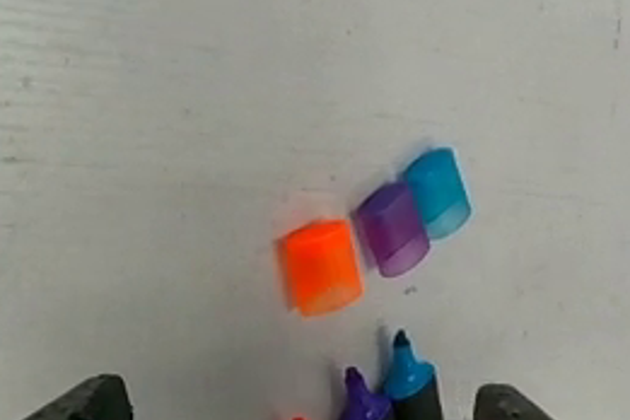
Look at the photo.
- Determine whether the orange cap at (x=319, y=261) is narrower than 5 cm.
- Yes.
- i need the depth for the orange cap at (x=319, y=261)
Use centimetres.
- 35.5 cm.
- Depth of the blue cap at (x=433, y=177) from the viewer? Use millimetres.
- 386 mm.
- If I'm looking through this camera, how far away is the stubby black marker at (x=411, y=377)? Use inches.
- 15.9 in.
